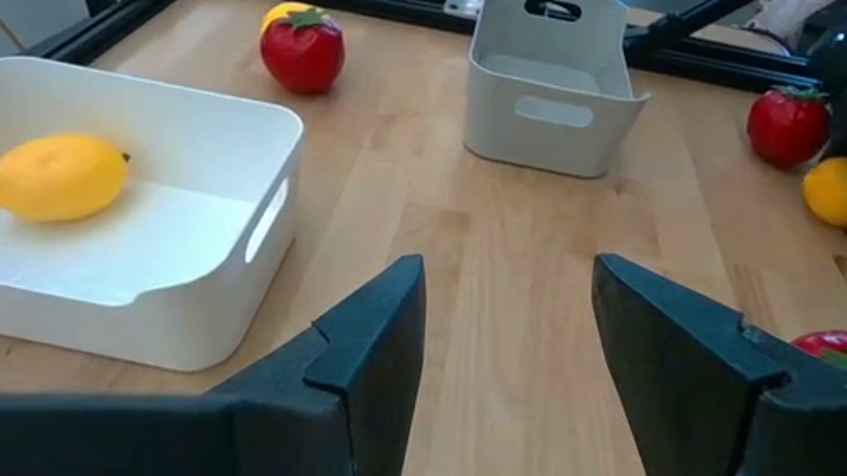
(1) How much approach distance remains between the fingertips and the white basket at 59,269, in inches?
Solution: Close to 7.0 in.
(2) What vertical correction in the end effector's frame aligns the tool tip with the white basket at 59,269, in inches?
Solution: Shift 3.6 in down.
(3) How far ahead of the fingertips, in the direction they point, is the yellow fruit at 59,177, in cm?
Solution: Looks like 19.5 cm.
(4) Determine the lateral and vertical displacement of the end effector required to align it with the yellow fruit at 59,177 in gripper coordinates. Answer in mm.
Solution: The gripper should go 238 mm to the left and 41 mm down.
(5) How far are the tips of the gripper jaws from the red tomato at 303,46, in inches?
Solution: That's about 15.2 in.
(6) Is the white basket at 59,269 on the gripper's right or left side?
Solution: I'd say left.
